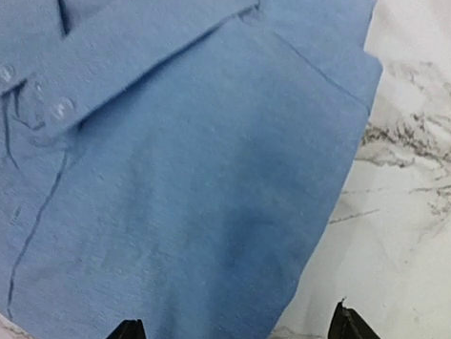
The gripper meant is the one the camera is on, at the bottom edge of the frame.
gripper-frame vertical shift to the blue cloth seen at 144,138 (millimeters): up by 41
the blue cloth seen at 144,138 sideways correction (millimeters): left by 35
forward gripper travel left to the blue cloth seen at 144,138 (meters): 0.064
